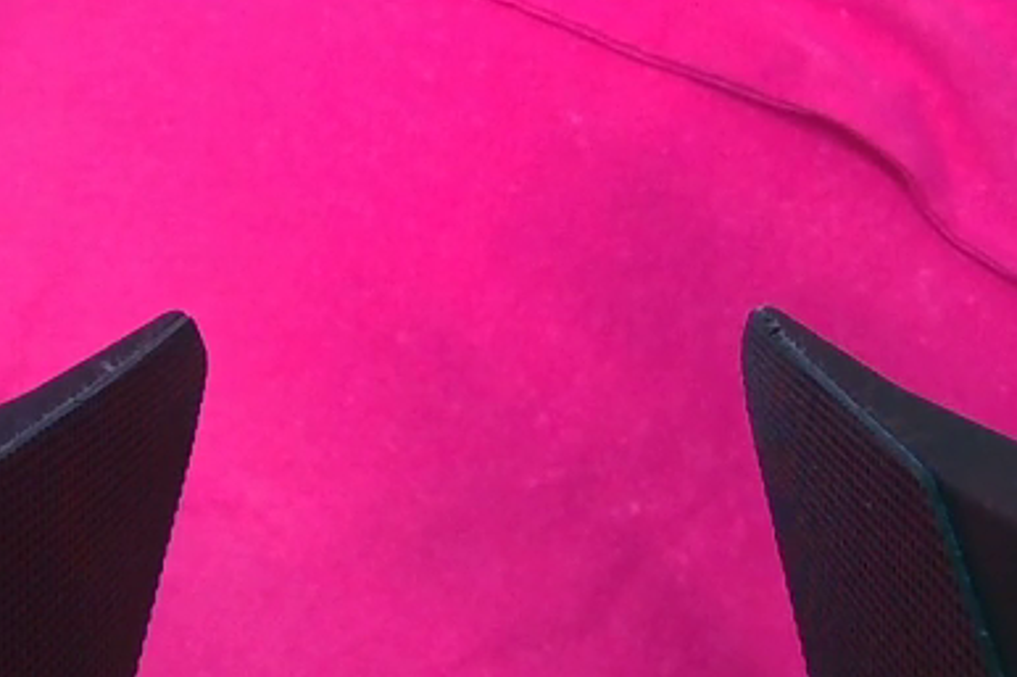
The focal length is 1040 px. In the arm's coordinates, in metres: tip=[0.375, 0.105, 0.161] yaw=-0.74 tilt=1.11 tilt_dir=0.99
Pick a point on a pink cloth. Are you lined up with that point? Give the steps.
Pink cloth: at (451, 54)
Going straight down, the gripper lands at: (652, 376)
Offset right in the image ≈ -0.058 m
Offset up in the image ≈ 0.099 m
Image right, in the arm's axes = (cos(yaw), sin(yaw)) = (cos(-0.74), sin(-0.74)) = (0.738, -0.674)
Image up, in the arm's axes = (-sin(yaw), cos(yaw)) = (0.674, 0.738)
Move = offset right * image right + offset up * image up = -0.058 * (0.738, -0.674) + 0.099 * (0.674, 0.738) = (0.024, 0.112) m
New position = tip + move = (0.375, 0.105) + (0.024, 0.112) = (0.399, 0.217) m
Distance to move = sqrt(0.024^2 + 0.112^2) = 0.115 m
Lined up (within 0.02 m)? 0.115 >= 0.02, so no
